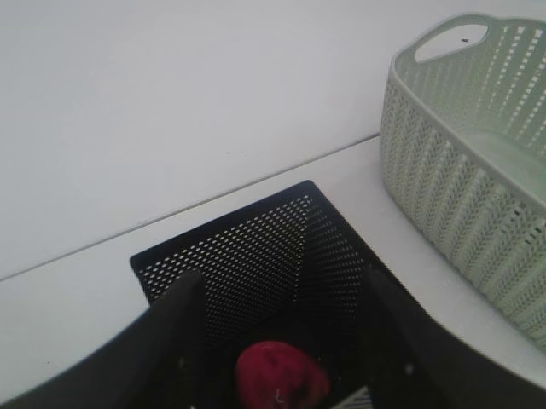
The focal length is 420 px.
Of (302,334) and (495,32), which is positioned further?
(495,32)

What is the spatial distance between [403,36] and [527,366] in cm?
34.7

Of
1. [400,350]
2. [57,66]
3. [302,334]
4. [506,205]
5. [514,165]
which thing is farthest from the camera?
[57,66]

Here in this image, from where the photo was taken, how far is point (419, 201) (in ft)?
0.857

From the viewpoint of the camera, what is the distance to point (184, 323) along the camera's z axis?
96 millimetres

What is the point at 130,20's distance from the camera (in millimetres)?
456

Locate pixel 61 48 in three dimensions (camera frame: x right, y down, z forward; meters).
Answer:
(-0.208, -0.140, 0.415)

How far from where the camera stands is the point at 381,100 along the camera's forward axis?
0.377 metres

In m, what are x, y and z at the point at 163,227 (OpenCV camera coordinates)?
(-0.074, 0.024, 0.279)

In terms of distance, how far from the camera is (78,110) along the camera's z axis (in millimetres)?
354

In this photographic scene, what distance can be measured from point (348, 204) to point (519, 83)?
0.523ft

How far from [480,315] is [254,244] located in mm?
157

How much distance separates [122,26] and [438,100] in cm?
32.9

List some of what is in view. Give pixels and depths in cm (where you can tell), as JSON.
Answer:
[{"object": "black pen holder", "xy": [257, 256], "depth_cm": 17.5}, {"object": "red pencil sharpener", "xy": [281, 375]}]

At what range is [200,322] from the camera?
0.366ft

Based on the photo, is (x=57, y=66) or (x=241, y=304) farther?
(x=57, y=66)

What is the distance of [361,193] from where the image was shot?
0.303 metres

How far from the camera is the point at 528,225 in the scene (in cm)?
19.0
